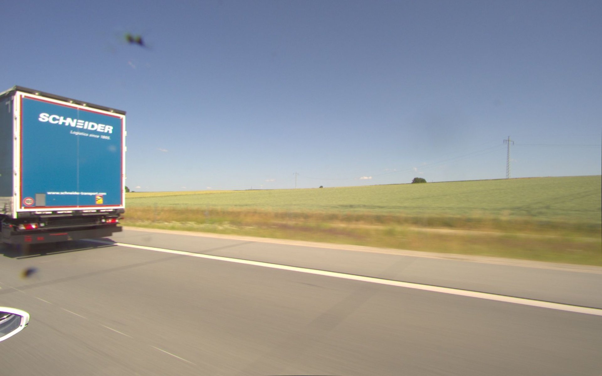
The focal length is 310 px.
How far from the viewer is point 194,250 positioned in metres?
8.56

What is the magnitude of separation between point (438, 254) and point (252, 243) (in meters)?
5.39

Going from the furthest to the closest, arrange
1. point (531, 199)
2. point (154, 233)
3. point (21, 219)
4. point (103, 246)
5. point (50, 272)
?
point (531, 199) > point (154, 233) > point (103, 246) > point (21, 219) > point (50, 272)

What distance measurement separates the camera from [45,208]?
6.70 m

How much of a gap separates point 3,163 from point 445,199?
1688 inches

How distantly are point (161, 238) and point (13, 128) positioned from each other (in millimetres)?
5174

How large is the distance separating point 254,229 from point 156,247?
18.8ft

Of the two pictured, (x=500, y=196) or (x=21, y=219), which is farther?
(x=500, y=196)

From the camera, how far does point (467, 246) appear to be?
9809mm

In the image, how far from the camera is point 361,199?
46.1m

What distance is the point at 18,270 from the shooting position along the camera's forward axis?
6330 mm

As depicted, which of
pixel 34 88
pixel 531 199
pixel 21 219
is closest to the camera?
pixel 34 88

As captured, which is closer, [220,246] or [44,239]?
[44,239]

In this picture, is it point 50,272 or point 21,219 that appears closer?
point 50,272

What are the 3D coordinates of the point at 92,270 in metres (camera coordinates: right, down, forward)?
(-4.27, 1.51, 6.29)

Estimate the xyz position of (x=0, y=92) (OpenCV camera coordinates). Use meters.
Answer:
(-7.46, -2.42, 7.63)

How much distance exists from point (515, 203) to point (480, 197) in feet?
33.6

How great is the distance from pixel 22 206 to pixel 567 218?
2774cm

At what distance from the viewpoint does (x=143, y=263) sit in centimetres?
691

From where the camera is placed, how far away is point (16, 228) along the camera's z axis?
8.11m

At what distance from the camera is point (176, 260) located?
723cm

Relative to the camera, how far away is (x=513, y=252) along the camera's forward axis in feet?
29.4

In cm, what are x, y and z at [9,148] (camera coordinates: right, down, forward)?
(-712, -107, 750)
